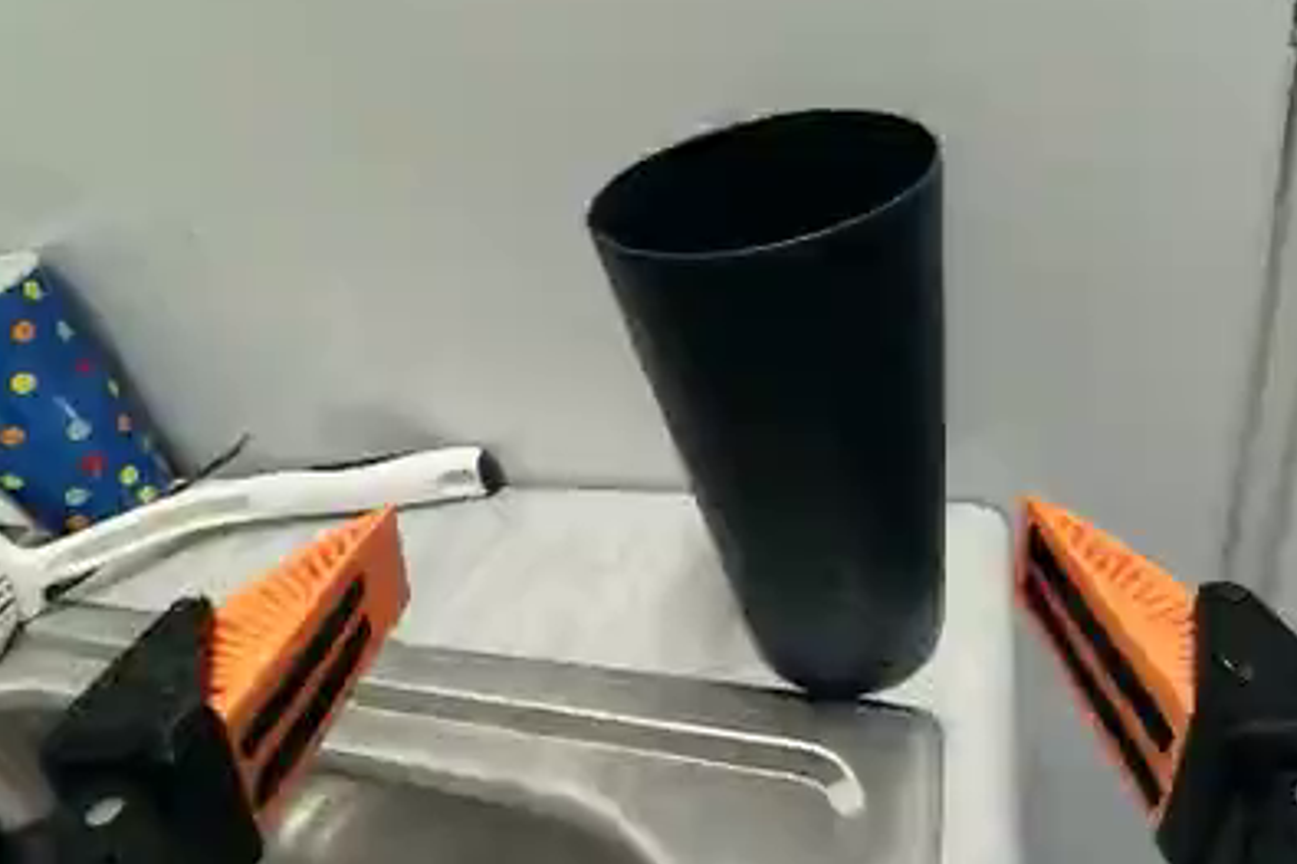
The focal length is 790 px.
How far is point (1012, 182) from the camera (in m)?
0.243
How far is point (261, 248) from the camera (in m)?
0.353
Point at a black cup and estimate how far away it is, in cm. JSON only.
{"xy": [773, 251], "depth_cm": 15.8}
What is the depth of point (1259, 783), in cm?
10.8
